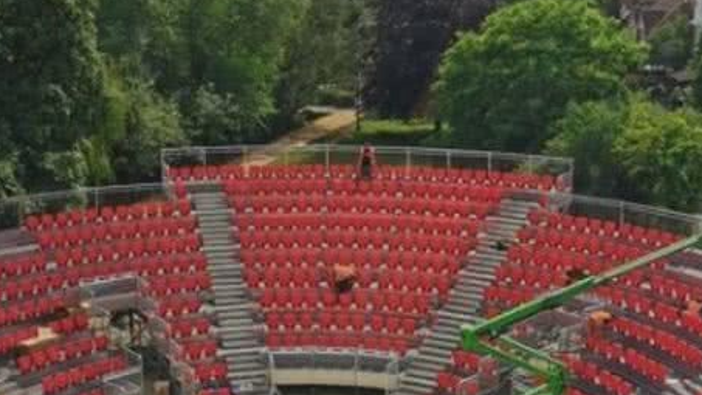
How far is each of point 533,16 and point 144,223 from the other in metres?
20.3

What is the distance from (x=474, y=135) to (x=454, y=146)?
3.46ft

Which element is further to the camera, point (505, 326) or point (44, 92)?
point (44, 92)

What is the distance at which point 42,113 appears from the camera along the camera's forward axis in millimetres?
33006

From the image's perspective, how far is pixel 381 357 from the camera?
30277 millimetres

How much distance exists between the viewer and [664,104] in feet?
193

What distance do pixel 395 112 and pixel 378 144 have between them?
6.07ft

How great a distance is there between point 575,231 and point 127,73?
19.0m

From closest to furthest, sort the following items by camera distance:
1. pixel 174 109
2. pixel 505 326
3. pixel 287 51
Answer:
pixel 505 326, pixel 174 109, pixel 287 51

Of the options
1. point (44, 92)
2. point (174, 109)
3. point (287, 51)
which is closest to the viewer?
point (44, 92)

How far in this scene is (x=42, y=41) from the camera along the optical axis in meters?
32.8

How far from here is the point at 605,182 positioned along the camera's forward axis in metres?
38.4

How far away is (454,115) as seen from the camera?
157 ft

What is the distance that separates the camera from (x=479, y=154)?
35027 mm

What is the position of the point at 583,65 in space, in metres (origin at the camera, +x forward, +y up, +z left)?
(45.83, 4.98, -8.79)

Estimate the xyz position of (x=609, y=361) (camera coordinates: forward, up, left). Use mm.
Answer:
(27850, -3806, -6000)

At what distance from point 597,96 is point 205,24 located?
16.6 m

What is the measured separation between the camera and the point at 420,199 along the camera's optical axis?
1361 inches

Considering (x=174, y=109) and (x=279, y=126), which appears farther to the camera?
(x=279, y=126)

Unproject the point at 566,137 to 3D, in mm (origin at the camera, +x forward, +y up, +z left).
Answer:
(40239, 2009, -7167)

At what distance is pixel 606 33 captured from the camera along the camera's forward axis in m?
47.4

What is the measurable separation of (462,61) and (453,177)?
44.8 ft

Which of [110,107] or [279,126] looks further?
[279,126]
